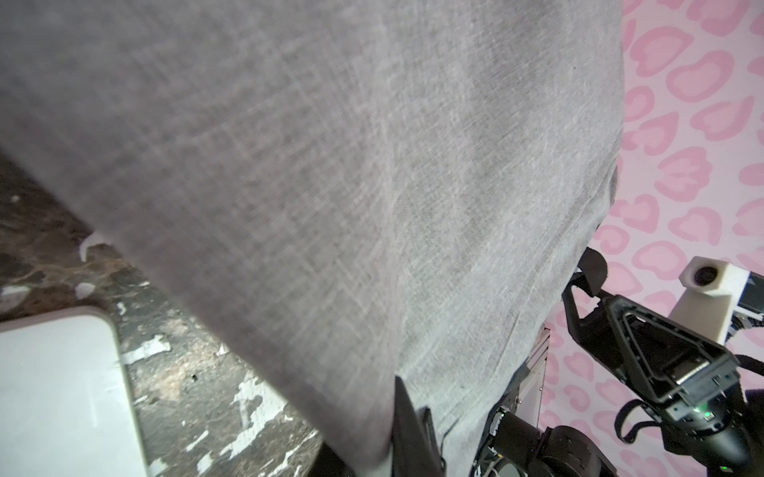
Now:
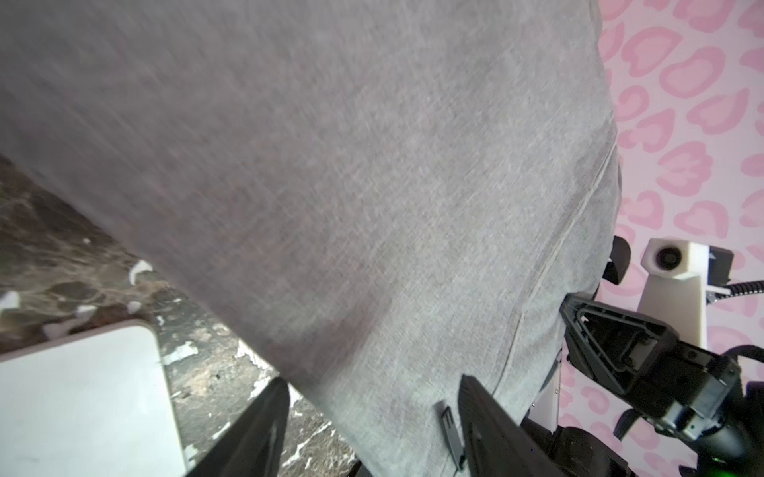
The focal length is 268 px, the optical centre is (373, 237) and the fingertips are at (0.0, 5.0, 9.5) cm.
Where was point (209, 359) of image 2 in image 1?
[185, 356]
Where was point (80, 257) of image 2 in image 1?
[7, 221]
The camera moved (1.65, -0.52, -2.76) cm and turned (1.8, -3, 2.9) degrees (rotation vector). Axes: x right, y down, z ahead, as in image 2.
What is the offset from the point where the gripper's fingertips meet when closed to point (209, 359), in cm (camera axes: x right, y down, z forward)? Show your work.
Same point in image 1: (185, 356)
Lens distortion: small, but non-square pixels can throw off triangulation
Depth ≈ 16.8 cm
Right of the camera ≈ -10.3 cm
Down from the camera ≈ 7.2 cm
From the fingertips = (right, down, depth) − fingertips = (-10.3, 7.2, 16.8) − (0.0, 5.0, 9.5) = (-10.3, 2.2, 7.3) cm
Would the fingertips close on that exact spot? no
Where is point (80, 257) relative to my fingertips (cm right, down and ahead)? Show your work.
Same point in image 1: (7, 221)
Lens distortion: small
Corrected for the turn = (7, 221) rotated by (-1.8, 3, -2.9) degrees = (45, 247)
Parallax in x = 45 − 80 = -35 px
Pixels from centre = 45 − 373 = -328 px
Depth = (focal length × move right − pixels from centre × move ahead) ÷ parallax = (268 × 1.65 − (-328) × (-2.76)) ÷ (-35) = (442.2 − 905.28) ÷ (-35) = -463.08 ÷ (-35) = 13.2 cm
Right of the camera = (x − centre x) × depth ÷ focal length = (80 − 373) × 13.2 ÷ 268 = -14.4 cm
Down from the camera = (y − centre y) × depth ÷ focal length = (257 − 237) × 13.2 ÷ 268 = 1.0 cm
From the fingertips = (right, down, depth) − fingertips = (-14.4, 1.0, 13.2) − (0.0, 5.0, 9.5) = (-14.4, -4.0, 3.7) cm
Would the fingertips close on that exact spot? no
